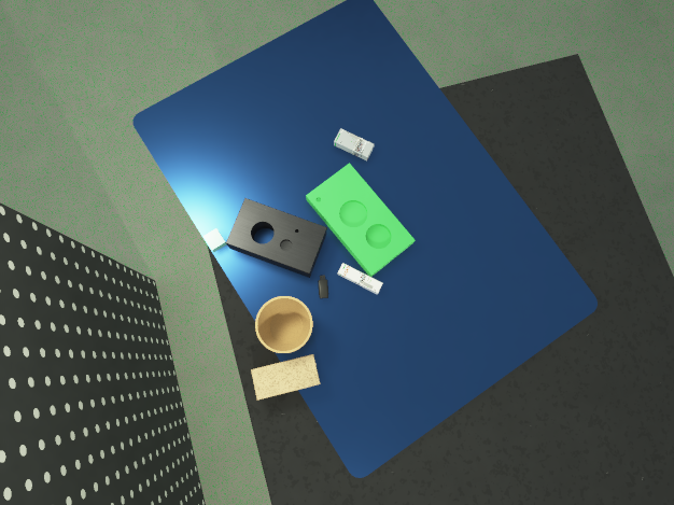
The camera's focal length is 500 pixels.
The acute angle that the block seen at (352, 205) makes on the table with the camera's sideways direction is 51°.
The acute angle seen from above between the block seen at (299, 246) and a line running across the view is 20°.
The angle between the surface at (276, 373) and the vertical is 90°.
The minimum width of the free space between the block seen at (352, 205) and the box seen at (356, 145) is 2.3 centimeters.
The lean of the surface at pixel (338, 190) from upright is 90°.
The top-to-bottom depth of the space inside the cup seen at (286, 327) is 4.7 centimeters.
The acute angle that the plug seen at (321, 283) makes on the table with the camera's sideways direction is 86°.
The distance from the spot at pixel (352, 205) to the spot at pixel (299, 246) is 10.2 centimeters.
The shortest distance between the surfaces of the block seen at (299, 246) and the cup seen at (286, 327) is 4.2 centimeters.
